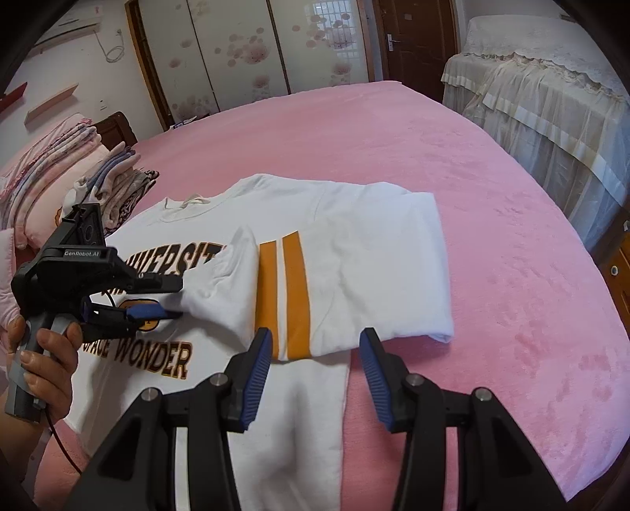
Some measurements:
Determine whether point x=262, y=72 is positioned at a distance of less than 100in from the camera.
Yes.
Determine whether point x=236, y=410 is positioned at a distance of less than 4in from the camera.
Yes.
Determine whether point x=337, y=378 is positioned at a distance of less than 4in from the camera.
No.
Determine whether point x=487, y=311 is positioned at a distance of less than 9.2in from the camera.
Yes.
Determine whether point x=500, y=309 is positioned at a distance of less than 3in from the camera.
No.
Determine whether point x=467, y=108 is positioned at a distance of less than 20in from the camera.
No.
